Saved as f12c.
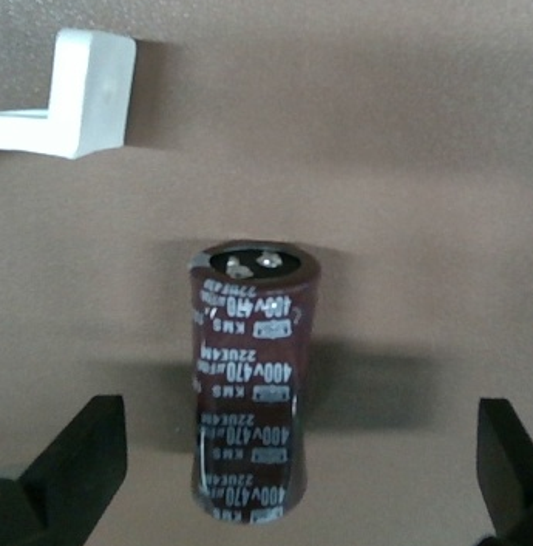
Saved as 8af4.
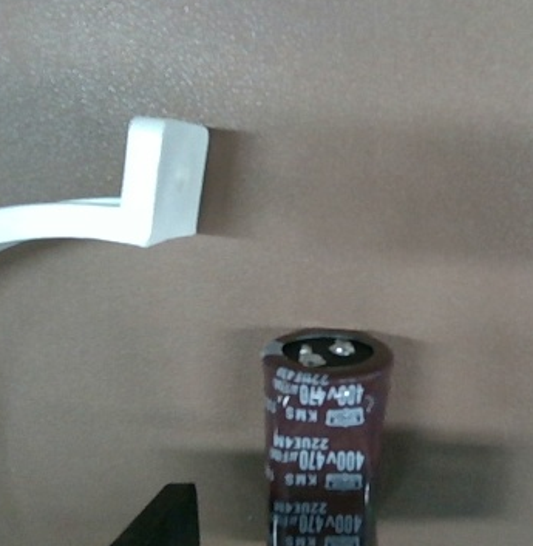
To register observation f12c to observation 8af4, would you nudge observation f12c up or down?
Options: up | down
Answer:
down
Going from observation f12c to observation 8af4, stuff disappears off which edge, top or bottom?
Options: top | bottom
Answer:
bottom
